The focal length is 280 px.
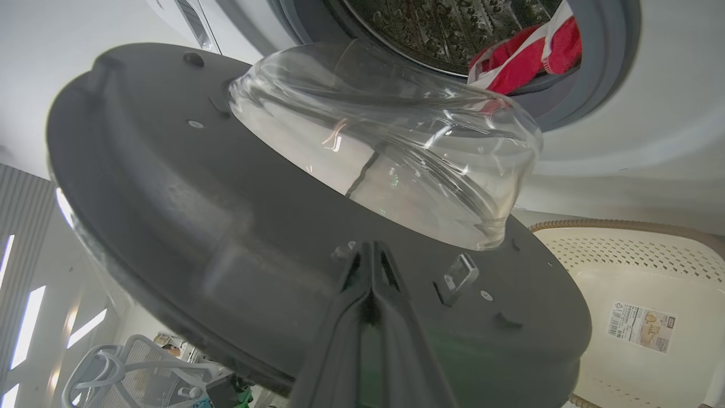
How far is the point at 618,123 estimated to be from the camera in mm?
247

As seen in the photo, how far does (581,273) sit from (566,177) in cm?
22.3

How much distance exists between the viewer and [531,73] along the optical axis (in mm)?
352

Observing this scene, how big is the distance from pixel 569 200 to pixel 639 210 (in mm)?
101

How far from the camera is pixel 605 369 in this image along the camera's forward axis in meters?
0.42

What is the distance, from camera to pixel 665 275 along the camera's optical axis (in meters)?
0.39

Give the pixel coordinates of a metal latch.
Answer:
(461, 271)

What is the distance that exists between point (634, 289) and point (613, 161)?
0.28 metres

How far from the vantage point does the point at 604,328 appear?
45.2 cm

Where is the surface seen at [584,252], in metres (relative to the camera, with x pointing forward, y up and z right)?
(0.456, -0.084, 0.371)

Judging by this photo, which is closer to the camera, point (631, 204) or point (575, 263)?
point (631, 204)

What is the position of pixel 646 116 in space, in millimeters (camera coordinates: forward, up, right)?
(222, 72, 237)

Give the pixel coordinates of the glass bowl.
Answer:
(396, 153)

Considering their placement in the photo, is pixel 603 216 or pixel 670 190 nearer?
pixel 670 190

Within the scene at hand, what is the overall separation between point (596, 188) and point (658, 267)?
0.505 ft

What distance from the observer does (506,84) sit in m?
0.37

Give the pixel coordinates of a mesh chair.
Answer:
[113, 368]

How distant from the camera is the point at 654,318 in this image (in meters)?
0.40

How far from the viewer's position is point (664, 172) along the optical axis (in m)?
0.27

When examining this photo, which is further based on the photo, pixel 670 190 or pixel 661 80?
pixel 670 190
